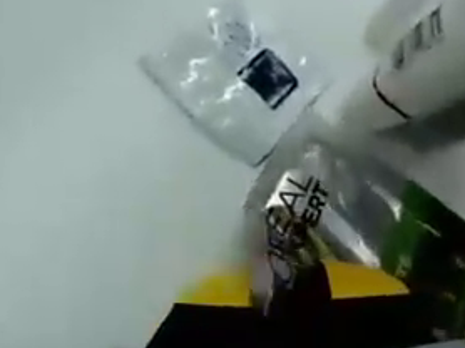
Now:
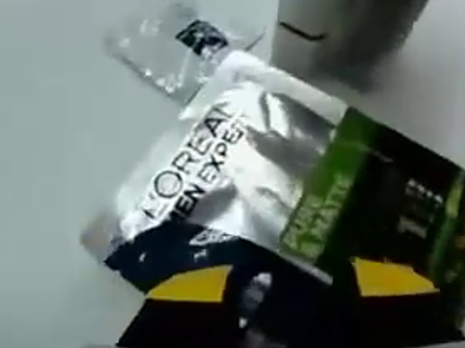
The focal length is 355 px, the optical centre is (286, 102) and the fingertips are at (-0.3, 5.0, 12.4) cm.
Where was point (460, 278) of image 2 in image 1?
out of view
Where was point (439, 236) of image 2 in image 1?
[464, 298]
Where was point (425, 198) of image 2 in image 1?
[460, 268]
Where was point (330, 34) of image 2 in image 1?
[420, 115]
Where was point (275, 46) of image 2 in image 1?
[349, 102]
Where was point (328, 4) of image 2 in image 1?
[444, 97]
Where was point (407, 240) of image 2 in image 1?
[442, 303]
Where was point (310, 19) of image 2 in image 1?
[417, 104]
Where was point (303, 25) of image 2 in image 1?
[401, 102]
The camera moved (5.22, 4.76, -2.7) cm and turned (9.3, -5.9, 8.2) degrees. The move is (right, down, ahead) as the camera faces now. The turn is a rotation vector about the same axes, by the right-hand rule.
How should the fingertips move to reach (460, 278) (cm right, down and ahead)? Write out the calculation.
Match in image 1: out of view, so can't triangulate
Depth ≈ 13.0 cm
Right of the camera ≈ 7.8 cm
Down from the camera ≈ 7.9 cm
Offset = (right, down, depth) − fingertips = (7.8, 7.9, 13.0) − (-0.3, 5.0, 12.4) = (8.1, 2.9, 0.6) cm
Is that point where the fingertips would close? no
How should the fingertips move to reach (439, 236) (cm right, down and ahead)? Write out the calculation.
Match in image 1: (464, 298)
Lens distortion: too large to triangulate
Depth ≈ 13.8 cm
Right of the camera ≈ 6.7 cm
Down from the camera ≈ 5.9 cm
Offset = (right, down, depth) − fingertips = (6.7, 5.9, 13.8) − (-0.3, 5.0, 12.4) = (7.0, 0.9, 1.4) cm
Is that point where the fingertips would close? no
